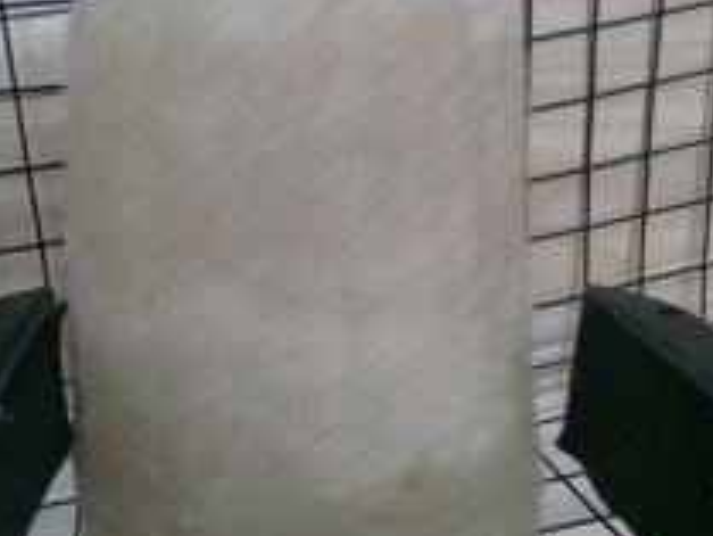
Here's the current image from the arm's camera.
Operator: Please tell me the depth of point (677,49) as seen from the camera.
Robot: roughly 14.9 cm
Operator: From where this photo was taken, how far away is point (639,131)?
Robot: roughly 15.2 cm
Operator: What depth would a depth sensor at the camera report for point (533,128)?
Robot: roughly 14.6 cm
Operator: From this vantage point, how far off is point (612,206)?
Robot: roughly 15.4 cm
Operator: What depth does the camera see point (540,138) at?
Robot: roughly 14.6 cm
